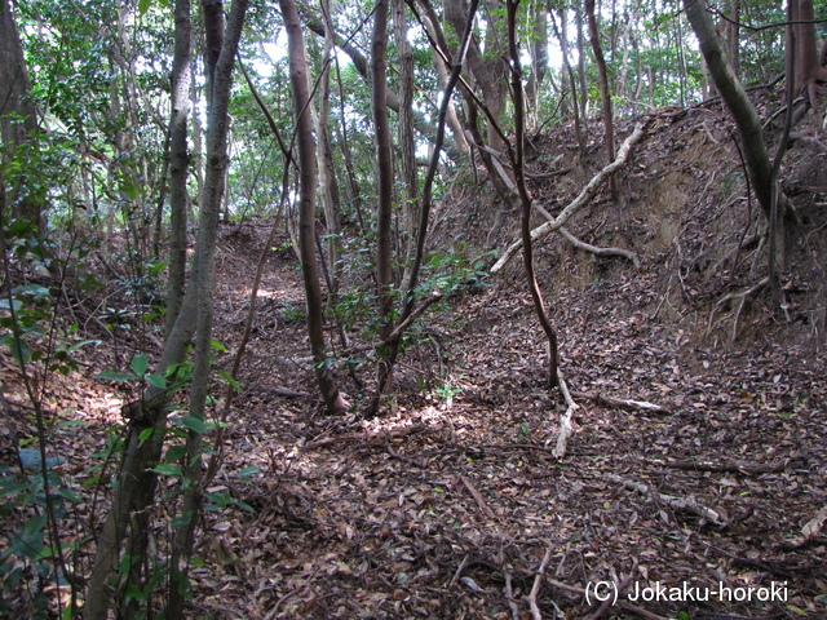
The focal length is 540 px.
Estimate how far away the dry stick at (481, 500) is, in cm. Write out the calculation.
Endpoints: (460, 476), (493, 518)
Physical size ≈ 34.6 cm
Apparent size = √((493 − 460)² + (518 − 476)²) = 53 px
Depth = focal length × physical size / apparent size = 540 × 34.6 / 53 = 352.5 cm
